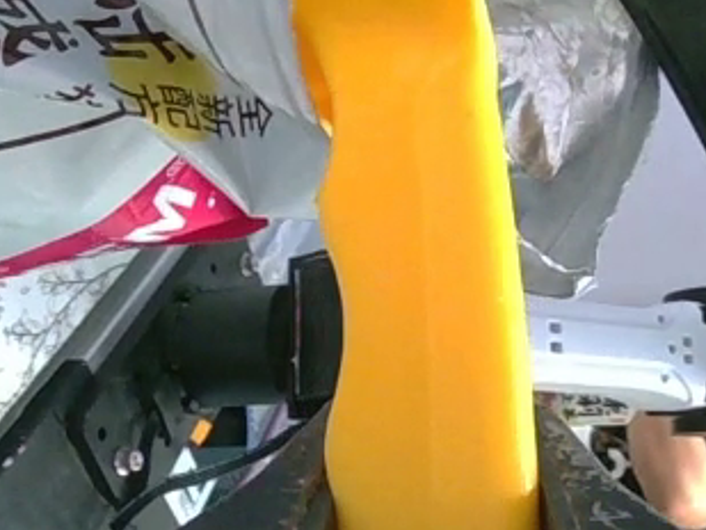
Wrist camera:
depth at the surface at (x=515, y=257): 5 inches
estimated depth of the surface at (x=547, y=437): 5 inches
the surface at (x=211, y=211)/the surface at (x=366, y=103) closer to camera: the surface at (x=366, y=103)
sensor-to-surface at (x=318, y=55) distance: 5 inches
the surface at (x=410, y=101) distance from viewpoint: 5 inches
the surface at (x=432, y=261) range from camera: 4 inches
